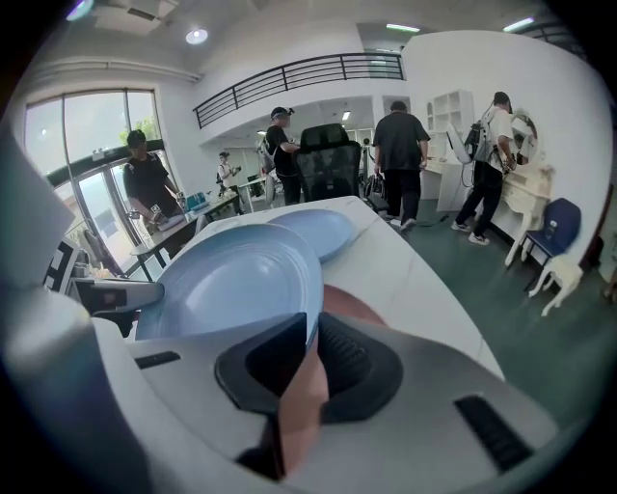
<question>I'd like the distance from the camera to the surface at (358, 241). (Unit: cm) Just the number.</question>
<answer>31.9</answer>
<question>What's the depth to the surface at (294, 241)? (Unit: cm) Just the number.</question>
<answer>14.9</answer>
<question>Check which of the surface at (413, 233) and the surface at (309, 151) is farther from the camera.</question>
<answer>surface at (413, 233)</answer>
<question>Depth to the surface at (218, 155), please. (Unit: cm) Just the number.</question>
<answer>434.7</answer>
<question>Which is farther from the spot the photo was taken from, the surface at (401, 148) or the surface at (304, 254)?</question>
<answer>surface at (401, 148)</answer>
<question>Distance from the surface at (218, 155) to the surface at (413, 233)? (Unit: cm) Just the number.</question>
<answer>633.2</answer>
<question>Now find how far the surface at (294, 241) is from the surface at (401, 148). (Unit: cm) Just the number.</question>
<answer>177.8</answer>
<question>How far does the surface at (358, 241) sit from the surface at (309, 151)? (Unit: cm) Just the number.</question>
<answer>94.9</answer>
